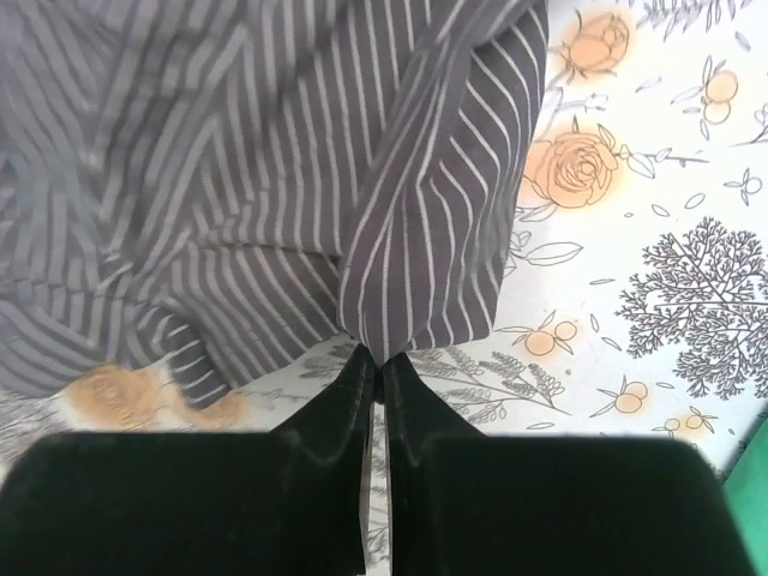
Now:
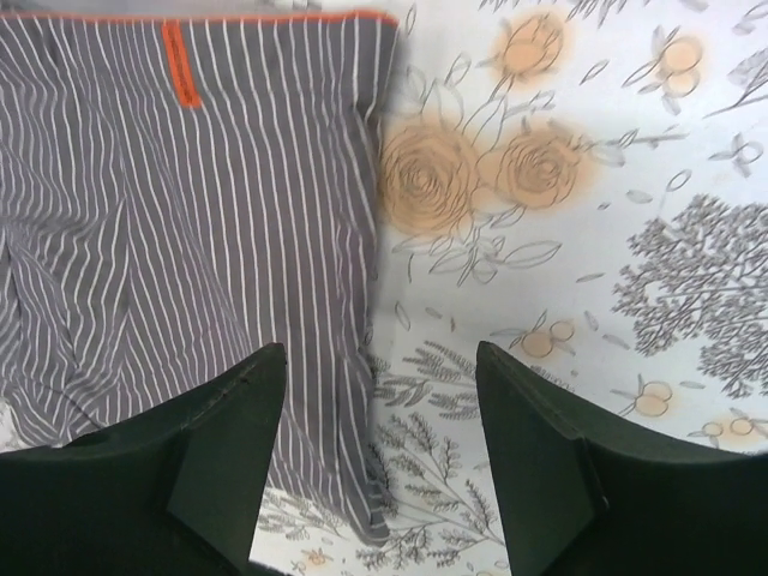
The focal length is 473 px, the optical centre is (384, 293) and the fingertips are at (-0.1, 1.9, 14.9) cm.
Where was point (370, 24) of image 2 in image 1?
out of view
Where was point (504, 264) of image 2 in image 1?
[525, 260]
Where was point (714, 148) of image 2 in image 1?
[728, 176]
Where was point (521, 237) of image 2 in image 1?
[547, 234]
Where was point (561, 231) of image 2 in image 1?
[585, 233]
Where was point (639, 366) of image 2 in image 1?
[626, 367]
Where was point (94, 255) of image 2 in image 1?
out of view
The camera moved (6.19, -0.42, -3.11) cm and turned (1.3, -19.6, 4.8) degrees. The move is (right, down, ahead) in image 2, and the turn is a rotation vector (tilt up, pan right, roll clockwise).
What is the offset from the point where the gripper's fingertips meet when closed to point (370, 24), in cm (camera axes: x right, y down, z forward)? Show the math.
Same point in image 1: out of view, so can't triangulate
Depth ≈ 16.4 cm
Right of the camera = (x − centre x) × depth ÷ focal length = (370 − 384) × 16.4 ÷ 473 = -0.5 cm
Down from the camera = (y − centre y) × depth ÷ focal length = (24 − 293) × 16.4 ÷ 473 = -9.3 cm
From the fingertips = (right, down, depth) − fingertips = (-0.5, -9.3, 16.4) − (-0.1, 1.9, 14.9) = (-0.4, -11.2, 1.5) cm
Would the fingertips close on that exact spot? no
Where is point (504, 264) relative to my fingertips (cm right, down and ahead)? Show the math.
Same point in image 1: (525, 260)
Lens distortion: small
Without the rotation = (525, 260) rotated by (-1.3, 19.6, -4.8) degrees = (726, 244)
Shift in x = 726 − 504 = 222 px
Pixels from centre = 726 − 384 = 342 px
Depth = (focal length × move right − pixels from centre × move ahead) ÷ shift = (473 × 6.19 − 342 × (-3.11)) ÷ 222 = (2927.87 − (-1063.62)) ÷ 222 = 3991.49 ÷ 222 = 18.0 cm
Right of the camera = (x − centre x) × depth ÷ focal length = (504 − 384) × 18.0 ÷ 473 = 4.6 cm
Down from the camera = (y − centre y) × depth ÷ focal length = (264 − 293) × 18.0 ÷ 473 = -1.1 cm
From the fingertips = (right, down, depth) − fingertips = (4.6, -1.1, 18.0) − (-0.1, 1.9, 14.9) = (4.7, -3.0, 3.1) cm
Would the fingertips close on that exact spot? no
